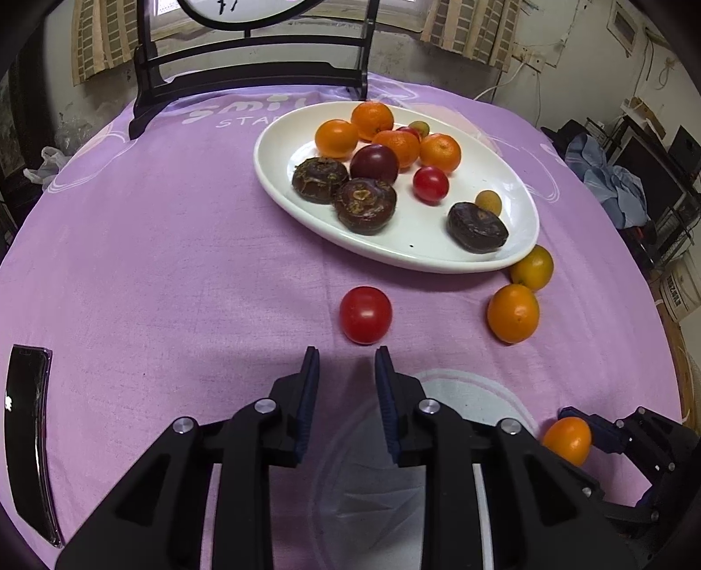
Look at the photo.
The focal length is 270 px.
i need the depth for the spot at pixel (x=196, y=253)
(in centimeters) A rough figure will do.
Looks like 16 cm.
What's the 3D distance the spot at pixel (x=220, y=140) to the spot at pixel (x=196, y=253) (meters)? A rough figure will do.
Roughly 0.16 m.
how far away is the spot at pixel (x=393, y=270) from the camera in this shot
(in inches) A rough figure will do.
7 in.
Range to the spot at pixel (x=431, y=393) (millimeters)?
It's about 136 mm away.
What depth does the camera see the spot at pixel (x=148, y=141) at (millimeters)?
It's about 241 mm away.
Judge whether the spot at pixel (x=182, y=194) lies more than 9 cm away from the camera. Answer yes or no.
yes
